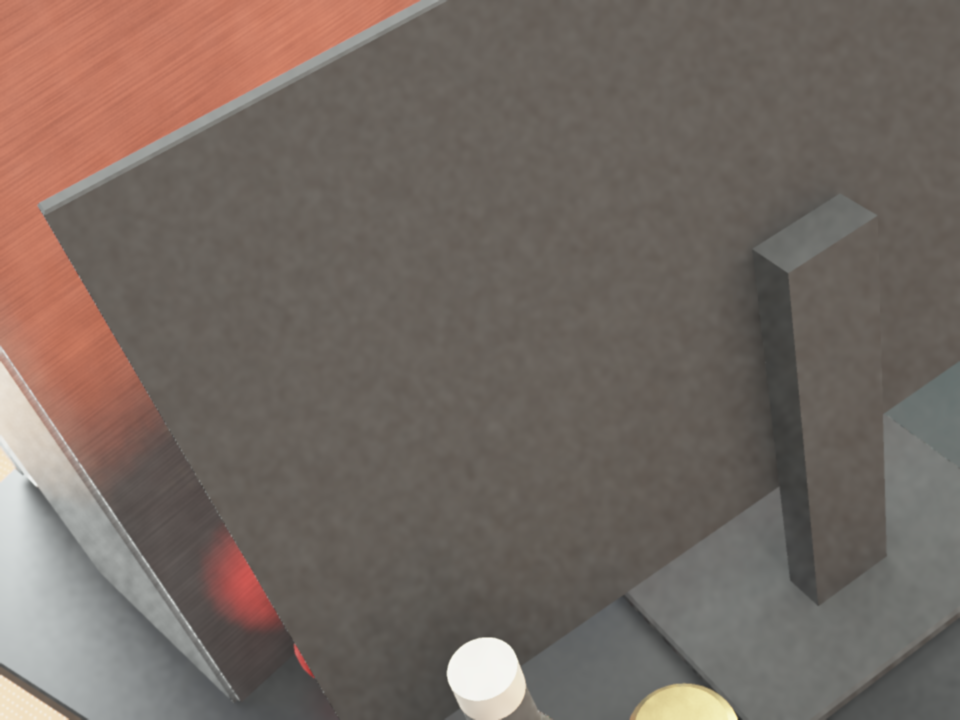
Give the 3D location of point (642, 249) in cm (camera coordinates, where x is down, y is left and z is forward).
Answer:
(-4.9, -7.2, 58.5)

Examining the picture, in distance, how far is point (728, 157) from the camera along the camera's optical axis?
584 millimetres

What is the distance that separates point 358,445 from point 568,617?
20.5cm

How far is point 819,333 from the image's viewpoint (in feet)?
2.113

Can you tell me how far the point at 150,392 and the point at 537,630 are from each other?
0.290 meters

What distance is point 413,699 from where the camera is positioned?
0.668 metres

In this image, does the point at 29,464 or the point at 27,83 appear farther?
the point at 29,464

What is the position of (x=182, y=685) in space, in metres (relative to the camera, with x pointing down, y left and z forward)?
(0.215, 0.197, 0.869)

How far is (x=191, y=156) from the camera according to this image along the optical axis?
443mm

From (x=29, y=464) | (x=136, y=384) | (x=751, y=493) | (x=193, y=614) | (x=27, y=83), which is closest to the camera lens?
(x=27, y=83)

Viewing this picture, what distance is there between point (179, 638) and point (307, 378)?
0.385 m

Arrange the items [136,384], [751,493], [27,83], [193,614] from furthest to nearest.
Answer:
[193,614]
[751,493]
[136,384]
[27,83]

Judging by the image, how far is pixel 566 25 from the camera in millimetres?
499

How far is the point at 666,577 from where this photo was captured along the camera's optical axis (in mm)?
830

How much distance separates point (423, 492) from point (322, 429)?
7.2 centimetres

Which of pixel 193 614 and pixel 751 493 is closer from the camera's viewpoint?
pixel 751 493

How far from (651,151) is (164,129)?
24.3 centimetres

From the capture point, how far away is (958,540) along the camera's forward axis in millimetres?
800

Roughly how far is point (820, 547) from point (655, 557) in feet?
0.348

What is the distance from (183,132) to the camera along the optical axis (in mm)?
441

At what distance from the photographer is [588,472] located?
25.50 inches

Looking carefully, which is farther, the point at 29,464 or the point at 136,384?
the point at 29,464

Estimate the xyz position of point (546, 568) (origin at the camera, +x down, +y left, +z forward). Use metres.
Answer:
(0.106, -0.034, 0.670)
